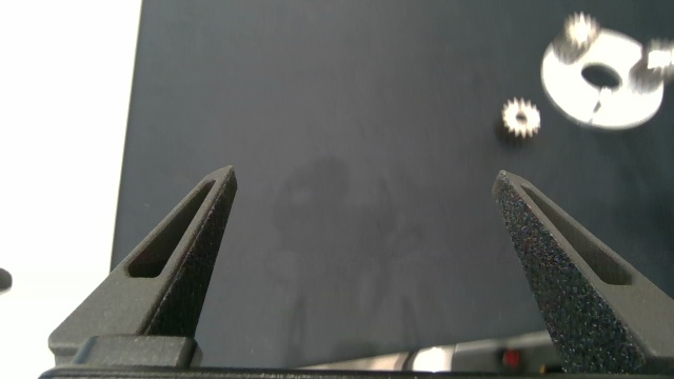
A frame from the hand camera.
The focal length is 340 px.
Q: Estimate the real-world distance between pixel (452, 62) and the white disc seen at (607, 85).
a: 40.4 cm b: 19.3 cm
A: b
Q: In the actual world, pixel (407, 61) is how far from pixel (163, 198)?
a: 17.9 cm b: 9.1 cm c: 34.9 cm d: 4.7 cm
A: c
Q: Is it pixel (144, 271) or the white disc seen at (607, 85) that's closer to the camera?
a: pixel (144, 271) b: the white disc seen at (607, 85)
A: a
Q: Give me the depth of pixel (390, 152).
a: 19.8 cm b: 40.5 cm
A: b
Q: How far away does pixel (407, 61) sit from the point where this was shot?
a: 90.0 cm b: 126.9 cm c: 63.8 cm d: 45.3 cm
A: d
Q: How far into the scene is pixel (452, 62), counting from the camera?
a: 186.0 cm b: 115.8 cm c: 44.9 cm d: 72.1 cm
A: c
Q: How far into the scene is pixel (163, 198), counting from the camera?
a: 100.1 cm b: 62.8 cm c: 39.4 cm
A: c
